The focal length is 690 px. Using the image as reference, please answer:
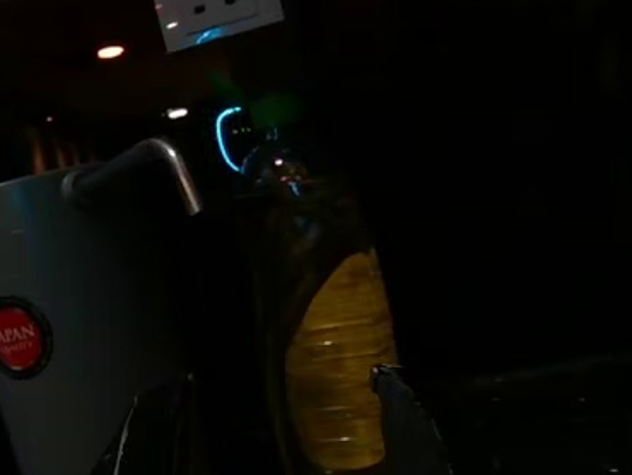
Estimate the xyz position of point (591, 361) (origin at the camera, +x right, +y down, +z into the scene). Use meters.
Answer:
(0.178, 0.081, 0.471)

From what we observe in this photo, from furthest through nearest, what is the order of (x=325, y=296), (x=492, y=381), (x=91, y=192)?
(x=492, y=381) → (x=325, y=296) → (x=91, y=192)

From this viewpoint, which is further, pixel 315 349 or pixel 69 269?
pixel 315 349

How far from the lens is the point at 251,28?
458mm

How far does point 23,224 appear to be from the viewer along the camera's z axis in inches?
13.81

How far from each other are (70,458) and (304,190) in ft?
0.656

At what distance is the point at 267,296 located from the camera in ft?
1.373

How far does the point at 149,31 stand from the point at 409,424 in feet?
1.365

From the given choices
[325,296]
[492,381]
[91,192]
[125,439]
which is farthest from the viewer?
[492,381]

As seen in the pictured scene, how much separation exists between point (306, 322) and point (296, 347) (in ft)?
0.059

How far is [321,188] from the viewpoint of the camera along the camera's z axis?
40.2 centimetres

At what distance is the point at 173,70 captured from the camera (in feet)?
1.516

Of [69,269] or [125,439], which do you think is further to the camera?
[69,269]

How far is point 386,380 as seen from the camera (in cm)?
10.6

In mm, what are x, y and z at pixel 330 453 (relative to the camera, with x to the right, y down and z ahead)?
(8, 133, 424)

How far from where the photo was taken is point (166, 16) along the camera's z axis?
457mm

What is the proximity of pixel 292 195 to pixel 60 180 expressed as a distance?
0.129 m

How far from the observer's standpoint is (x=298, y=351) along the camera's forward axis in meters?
0.426

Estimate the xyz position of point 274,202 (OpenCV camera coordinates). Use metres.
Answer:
(-0.025, -0.021, 0.401)

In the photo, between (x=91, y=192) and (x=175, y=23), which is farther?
(x=175, y=23)

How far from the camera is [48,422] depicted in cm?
36.0

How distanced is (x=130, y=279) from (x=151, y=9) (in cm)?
19.2
